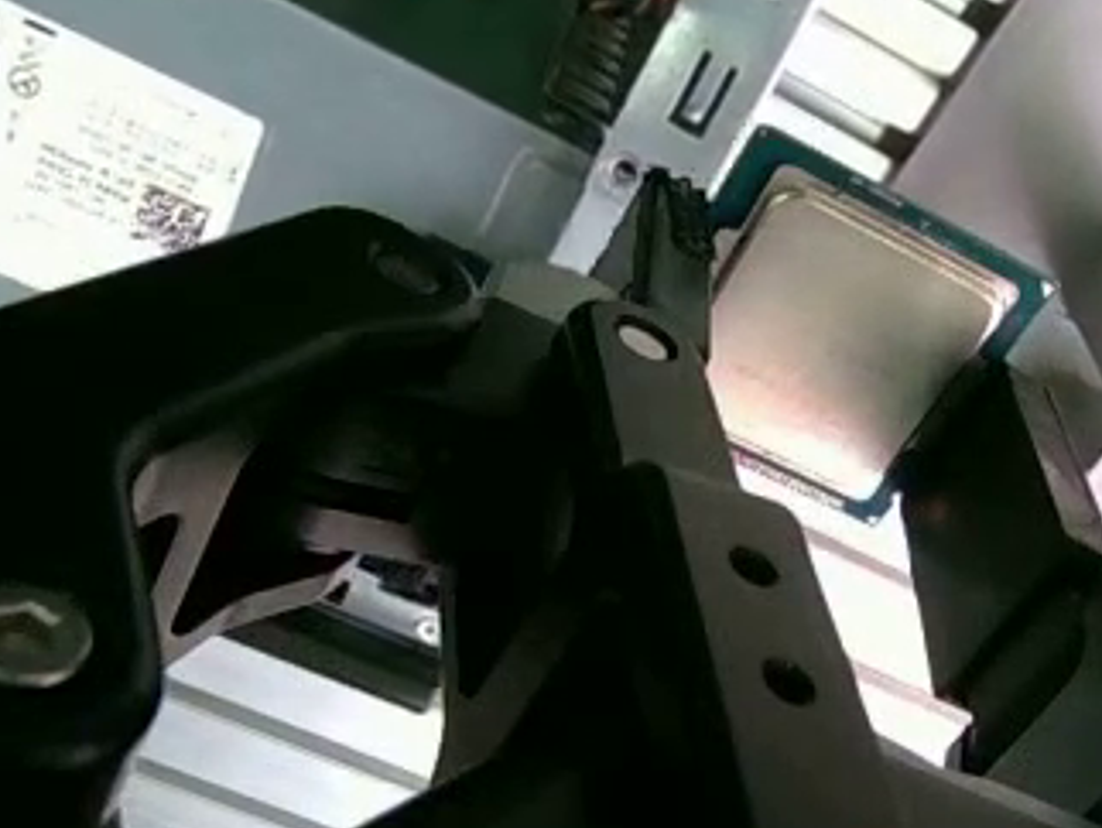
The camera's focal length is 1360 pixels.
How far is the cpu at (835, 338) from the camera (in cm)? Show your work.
Actual span ≈ 3.4 cm
Edges: (770, 464), (907, 203)
Span in pixels = √((907 − 770)² + (464 − 203)²) = 295 px
Depth = focal length × actual span / span in pixels = 1360 × 3.4 / 295 = 15.7 cm
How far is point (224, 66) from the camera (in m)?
0.195
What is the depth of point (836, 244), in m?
0.144
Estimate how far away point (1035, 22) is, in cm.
34.3
